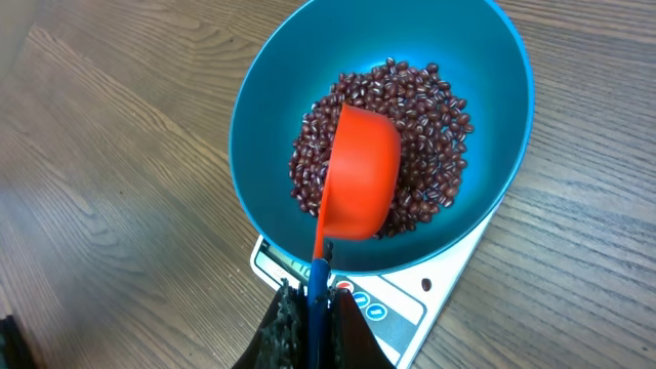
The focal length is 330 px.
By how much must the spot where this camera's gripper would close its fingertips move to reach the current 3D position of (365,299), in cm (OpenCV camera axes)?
(2.9, 4.9, 14.4)

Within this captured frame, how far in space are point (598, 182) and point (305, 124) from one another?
195 millimetres

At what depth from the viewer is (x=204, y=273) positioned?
0.334 m

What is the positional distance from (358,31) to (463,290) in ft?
0.628

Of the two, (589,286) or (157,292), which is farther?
(157,292)

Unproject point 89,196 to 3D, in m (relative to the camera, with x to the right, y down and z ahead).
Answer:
(-0.320, 0.018, 0.448)

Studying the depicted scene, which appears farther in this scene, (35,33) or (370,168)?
(35,33)

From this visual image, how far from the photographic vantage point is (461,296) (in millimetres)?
229

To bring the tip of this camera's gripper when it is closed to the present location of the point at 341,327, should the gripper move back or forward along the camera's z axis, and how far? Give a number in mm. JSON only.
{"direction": "back", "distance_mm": 27}

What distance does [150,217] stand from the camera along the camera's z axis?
0.385 m

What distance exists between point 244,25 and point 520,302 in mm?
377

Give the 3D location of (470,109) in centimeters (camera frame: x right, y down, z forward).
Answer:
(9.1, -4.6, 20.8)

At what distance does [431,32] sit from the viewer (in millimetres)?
205

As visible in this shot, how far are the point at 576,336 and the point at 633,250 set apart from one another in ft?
0.200

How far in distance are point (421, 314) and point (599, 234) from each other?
0.391 ft

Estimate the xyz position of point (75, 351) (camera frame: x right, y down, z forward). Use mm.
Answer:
(-304, 204, 401)

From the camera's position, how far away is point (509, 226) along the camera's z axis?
22.4cm

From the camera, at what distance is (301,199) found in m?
0.230

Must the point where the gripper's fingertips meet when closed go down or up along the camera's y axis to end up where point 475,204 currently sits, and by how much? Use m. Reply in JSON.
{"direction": "up", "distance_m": 0.023}

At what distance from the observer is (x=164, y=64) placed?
432mm

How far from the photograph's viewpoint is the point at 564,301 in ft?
0.668

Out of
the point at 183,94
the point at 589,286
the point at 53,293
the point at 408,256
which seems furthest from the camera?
the point at 53,293

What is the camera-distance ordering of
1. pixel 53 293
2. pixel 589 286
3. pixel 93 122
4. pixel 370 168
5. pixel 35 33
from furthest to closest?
1. pixel 35 33
2. pixel 93 122
3. pixel 53 293
4. pixel 589 286
5. pixel 370 168

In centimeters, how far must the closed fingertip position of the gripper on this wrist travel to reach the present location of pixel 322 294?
1.5

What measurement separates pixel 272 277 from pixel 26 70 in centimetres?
68.4

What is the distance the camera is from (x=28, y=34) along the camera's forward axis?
64.8cm

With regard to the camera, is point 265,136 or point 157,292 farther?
point 157,292
